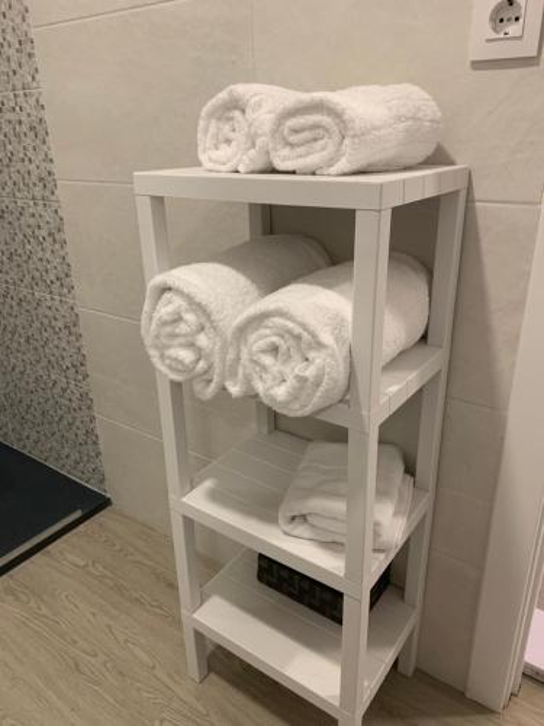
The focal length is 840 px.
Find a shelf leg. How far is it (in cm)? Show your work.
Pixel: (361, 445)
Edges: (348, 723), (374, 214)
Size in pixels = sqrt((374 - 348)**2 + (723 - 214)**2) = 510 px
True size ~ 75.6 cm
Depth = focal length * true size / size in pixels = 840 * 75.6 / 510 = 124.5 cm
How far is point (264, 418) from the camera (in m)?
1.827
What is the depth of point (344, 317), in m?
1.218
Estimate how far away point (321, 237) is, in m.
1.591
